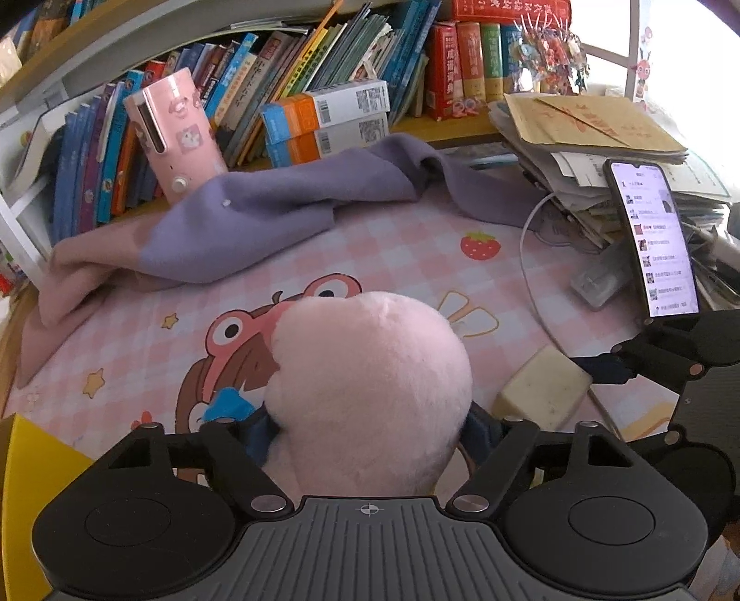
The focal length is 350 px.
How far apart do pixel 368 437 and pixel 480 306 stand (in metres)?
0.188

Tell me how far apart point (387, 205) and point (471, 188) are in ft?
0.298

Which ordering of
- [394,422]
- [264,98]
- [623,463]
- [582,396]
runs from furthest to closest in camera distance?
[264,98] > [582,396] > [394,422] > [623,463]

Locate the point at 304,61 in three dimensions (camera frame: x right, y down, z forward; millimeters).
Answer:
(-80, -306, 320)

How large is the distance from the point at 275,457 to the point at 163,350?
0.235 metres

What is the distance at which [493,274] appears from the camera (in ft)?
0.901

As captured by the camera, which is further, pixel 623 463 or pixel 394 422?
pixel 394 422

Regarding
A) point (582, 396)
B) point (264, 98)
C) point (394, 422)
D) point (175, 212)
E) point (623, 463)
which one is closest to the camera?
point (623, 463)

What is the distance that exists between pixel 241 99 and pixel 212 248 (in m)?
0.216

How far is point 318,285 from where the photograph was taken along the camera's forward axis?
0.293 meters

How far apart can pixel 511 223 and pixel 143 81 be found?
46.7 centimetres

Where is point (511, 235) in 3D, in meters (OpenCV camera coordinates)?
(0.133, -0.079, 0.303)

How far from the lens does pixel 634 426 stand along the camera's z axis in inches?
6.85

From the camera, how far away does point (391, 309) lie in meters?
0.106

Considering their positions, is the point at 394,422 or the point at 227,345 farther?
the point at 227,345

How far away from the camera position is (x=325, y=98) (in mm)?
317

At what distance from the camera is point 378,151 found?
33.9 cm

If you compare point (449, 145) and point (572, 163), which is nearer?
point (572, 163)

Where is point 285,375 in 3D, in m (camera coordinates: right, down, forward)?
(-0.027, 0.018, 0.106)

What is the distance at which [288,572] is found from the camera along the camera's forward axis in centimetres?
4.2

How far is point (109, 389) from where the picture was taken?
9.93 inches

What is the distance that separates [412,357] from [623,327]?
225 mm

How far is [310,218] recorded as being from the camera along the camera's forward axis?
12.78 inches
